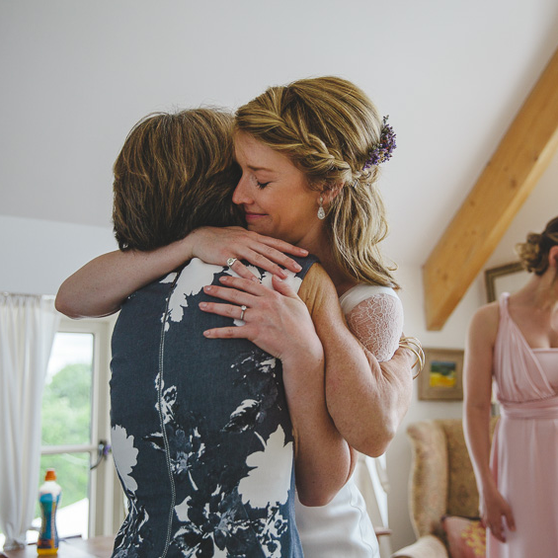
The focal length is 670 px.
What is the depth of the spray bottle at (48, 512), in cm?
259.0
